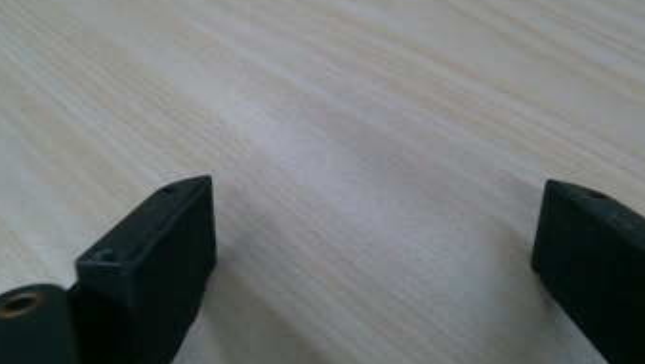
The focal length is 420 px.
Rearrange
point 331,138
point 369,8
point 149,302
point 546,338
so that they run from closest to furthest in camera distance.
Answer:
point 149,302, point 546,338, point 331,138, point 369,8

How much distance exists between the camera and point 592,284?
2.84 inches

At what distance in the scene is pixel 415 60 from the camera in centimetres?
13.5

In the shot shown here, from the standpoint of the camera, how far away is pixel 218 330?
0.321 ft

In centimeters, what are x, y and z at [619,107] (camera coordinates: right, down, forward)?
(9.2, -2.3, 12.4)

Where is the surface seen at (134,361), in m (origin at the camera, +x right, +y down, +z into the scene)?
(-0.028, 0.026, 0.062)

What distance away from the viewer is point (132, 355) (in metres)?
0.062

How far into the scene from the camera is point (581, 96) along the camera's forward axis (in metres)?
0.127

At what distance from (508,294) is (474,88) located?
64mm

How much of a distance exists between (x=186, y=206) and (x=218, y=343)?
0.126ft

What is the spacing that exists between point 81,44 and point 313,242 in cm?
10.7

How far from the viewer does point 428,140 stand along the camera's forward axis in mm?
120

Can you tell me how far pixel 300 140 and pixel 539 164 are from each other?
0.069 metres

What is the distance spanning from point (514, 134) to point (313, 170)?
60 millimetres

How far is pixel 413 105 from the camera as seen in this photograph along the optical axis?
0.126m

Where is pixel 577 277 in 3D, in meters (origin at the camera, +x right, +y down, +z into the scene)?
(0.047, 0.018, 0.076)

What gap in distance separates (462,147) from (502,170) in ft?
0.042

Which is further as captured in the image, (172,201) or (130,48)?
(130,48)

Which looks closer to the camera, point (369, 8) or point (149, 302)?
point (149, 302)

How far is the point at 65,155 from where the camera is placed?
0.121 meters

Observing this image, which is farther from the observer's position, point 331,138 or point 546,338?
point 331,138

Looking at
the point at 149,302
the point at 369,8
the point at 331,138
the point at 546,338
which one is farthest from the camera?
the point at 369,8

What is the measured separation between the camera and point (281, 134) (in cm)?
12.3
